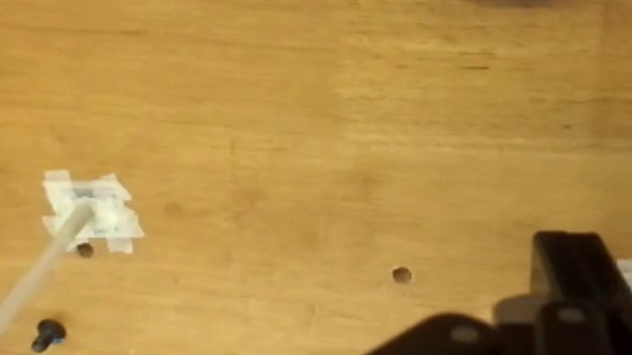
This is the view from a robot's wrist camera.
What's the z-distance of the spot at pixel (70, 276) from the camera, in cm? about 41.2 cm
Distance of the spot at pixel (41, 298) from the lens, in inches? about 16.6 in
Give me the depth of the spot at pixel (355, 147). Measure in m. about 0.343 m
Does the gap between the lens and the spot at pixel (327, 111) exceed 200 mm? yes
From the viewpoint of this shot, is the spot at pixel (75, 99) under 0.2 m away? no
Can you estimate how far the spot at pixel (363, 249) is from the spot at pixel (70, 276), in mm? about 155 mm
